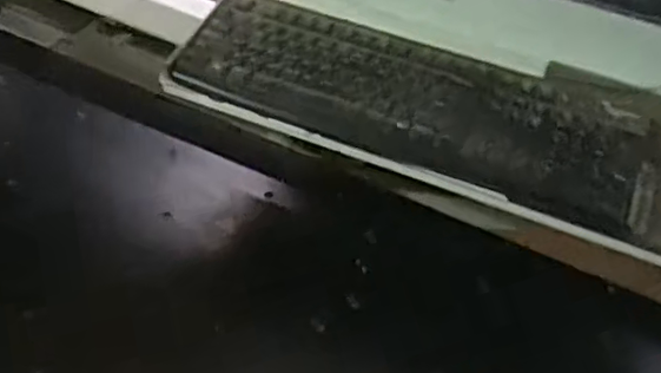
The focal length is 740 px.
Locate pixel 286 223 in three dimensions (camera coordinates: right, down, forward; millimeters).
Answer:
(-55, 46, 911)

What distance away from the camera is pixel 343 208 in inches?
35.36

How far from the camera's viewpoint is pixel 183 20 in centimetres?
95.5

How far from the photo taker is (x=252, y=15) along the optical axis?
0.782 metres

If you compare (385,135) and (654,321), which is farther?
(654,321)

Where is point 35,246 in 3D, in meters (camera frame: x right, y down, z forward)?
(-0.369, 0.074, 0.896)

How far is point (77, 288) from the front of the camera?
2.896 feet

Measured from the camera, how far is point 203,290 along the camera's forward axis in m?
0.853

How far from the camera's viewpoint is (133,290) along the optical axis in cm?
86.9

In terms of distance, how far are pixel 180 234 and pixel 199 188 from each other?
62mm

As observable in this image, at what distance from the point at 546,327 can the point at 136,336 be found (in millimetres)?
500

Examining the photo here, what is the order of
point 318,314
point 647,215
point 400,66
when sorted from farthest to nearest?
point 318,314 > point 400,66 > point 647,215

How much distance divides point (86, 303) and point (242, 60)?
36.8 centimetres

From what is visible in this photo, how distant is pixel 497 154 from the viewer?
27.34 inches

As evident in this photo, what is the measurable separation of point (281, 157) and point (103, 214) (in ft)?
0.763

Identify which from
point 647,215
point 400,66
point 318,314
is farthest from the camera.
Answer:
point 318,314

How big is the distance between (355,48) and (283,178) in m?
0.220

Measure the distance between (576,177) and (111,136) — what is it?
0.559 meters

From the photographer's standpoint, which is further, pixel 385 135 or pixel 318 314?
pixel 318 314

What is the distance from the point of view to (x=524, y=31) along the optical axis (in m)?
0.815

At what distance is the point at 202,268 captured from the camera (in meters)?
0.868

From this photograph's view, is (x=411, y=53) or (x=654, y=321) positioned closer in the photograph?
(x=411, y=53)

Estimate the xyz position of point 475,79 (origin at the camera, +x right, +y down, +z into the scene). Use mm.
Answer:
(137, -101, 735)
